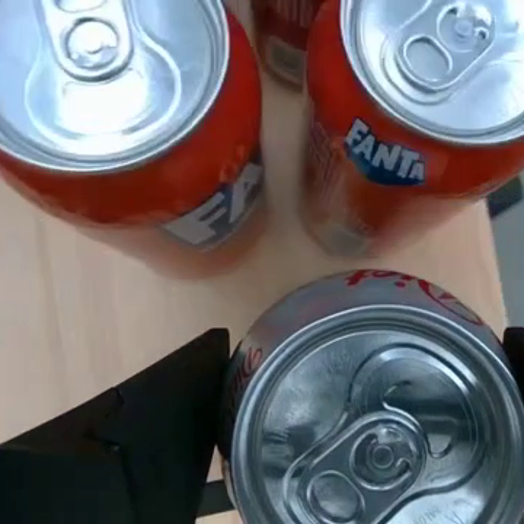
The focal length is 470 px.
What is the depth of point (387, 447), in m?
0.087
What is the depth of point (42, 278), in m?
0.342
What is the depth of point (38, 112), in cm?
9.0
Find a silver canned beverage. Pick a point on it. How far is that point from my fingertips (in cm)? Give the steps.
Where the fingertips would meet: at (374, 344), depth ~ 10.9 cm
Silver canned beverage: at (376, 428), depth ~ 8.7 cm
Ahead = object depth - fingertip depth = 8.7 - 10.9 = -2.2 cm
Right of the fingertips ~ -0.2 cm
Down from the fingertips ~ 1.2 cm
Total distance = sqrt(ahead**2 + right**2 + down**2) = sqrt((-2.2)**2 + (-0.2)**2 + 1.2**2) = 2.5 cm
